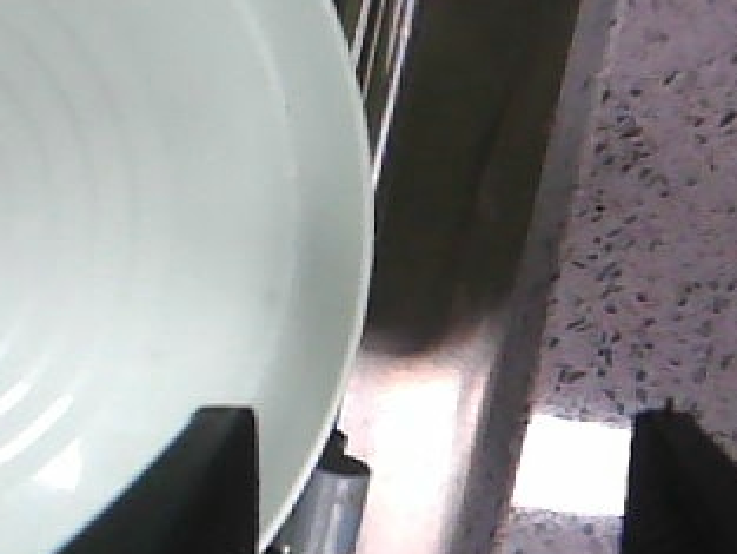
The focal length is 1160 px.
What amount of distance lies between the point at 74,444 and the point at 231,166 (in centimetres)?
5.6

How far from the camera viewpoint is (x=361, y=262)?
18.7 cm

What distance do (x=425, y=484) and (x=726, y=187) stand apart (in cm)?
7.1

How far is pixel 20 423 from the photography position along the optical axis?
21.0 cm

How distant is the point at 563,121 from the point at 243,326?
6.6 cm

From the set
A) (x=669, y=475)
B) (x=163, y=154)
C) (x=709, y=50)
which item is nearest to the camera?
(x=669, y=475)

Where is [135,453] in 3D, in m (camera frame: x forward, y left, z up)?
(0.210, 0.040, -0.031)

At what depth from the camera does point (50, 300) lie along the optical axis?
208mm

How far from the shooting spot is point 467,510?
198 mm

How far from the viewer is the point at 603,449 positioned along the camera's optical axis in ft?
0.64

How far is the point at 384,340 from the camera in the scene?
0.663 ft

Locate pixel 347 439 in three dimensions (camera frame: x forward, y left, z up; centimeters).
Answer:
(20.0, 0.3, -2.8)

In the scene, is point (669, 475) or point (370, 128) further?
point (370, 128)

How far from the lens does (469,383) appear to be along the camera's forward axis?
0.20m

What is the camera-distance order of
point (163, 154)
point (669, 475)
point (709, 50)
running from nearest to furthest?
point (669, 475) < point (709, 50) < point (163, 154)

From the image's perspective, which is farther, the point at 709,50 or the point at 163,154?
the point at 163,154

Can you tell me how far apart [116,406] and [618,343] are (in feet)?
0.29

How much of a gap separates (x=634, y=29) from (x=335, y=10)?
0.05 meters

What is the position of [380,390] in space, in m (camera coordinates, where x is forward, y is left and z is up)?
(0.201, -0.002, -0.019)

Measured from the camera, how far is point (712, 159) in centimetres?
18.7

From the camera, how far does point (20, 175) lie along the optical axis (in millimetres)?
205

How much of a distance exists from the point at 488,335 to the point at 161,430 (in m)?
0.06

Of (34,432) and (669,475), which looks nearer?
(669,475)
